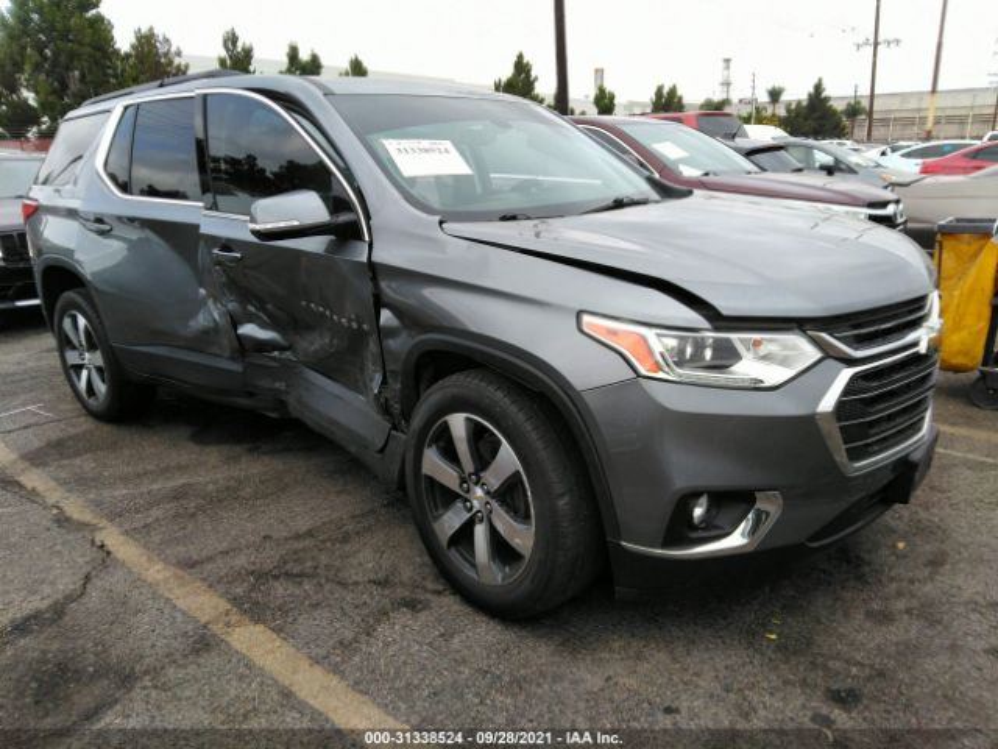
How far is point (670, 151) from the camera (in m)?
6.988
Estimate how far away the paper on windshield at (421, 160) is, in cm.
299.4
